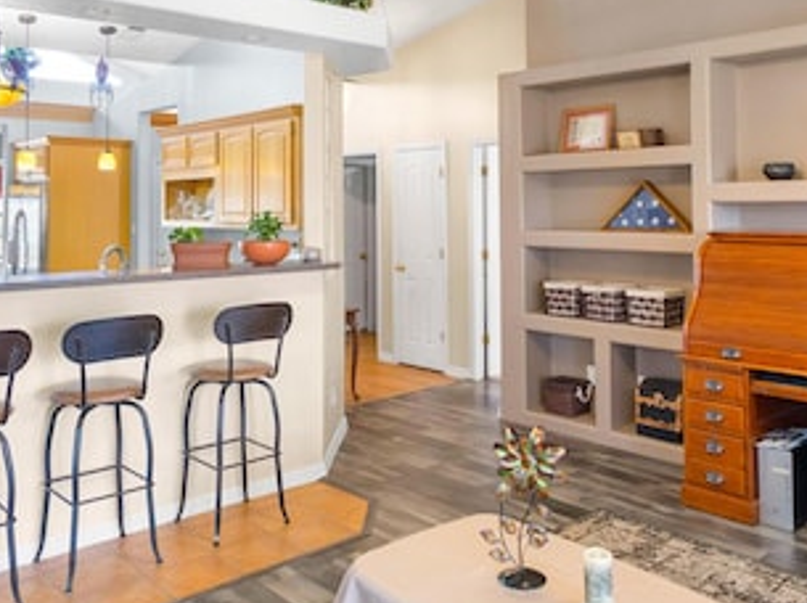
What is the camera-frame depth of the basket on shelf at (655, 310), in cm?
469.9
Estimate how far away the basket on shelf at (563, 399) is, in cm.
522.3
